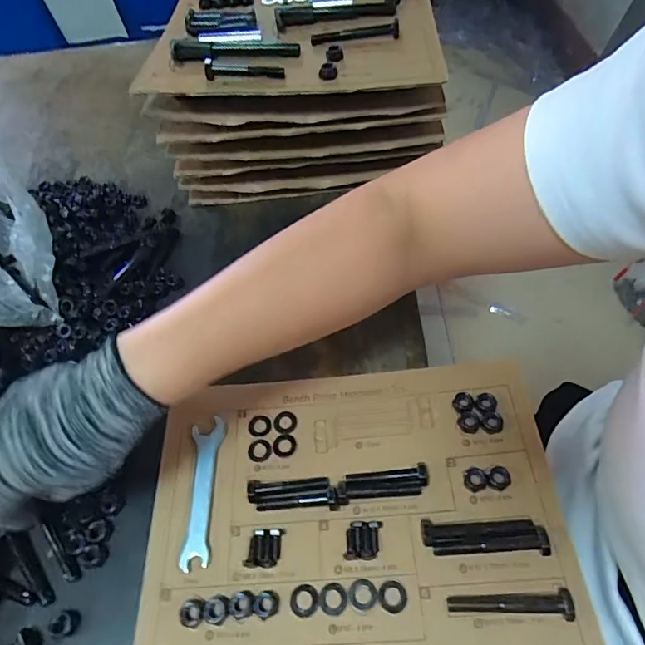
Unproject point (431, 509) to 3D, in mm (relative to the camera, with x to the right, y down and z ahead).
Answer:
(80, 136, 347)

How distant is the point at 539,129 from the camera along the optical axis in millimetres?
238

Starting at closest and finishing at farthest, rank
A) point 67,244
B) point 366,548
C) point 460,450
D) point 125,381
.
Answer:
point 125,381 → point 366,548 → point 460,450 → point 67,244

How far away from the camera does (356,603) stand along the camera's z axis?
0.320 metres

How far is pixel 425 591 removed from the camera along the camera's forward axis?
318 mm

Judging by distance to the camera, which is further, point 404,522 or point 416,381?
point 416,381

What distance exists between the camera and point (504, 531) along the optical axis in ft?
1.063

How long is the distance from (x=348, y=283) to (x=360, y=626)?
0.226m

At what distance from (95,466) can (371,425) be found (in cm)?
20.4

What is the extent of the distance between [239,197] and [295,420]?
0.940 feet

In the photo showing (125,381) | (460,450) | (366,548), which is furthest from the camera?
(460,450)

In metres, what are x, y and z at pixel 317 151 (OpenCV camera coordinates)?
(-0.006, -0.182, 0.504)

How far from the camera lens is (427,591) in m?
0.318

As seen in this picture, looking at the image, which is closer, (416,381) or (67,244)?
(416,381)

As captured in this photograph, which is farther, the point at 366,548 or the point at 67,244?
the point at 67,244

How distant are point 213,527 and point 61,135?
60.2cm

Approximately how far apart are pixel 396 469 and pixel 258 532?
11.2 cm

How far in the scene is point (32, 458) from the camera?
0.281m

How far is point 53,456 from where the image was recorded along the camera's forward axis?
0.924ft

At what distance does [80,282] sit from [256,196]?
21.3cm

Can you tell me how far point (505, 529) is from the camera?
1.066 ft

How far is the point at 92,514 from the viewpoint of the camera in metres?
0.363

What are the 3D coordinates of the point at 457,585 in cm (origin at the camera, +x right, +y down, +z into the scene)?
(9.1, 17.6, 31.8)
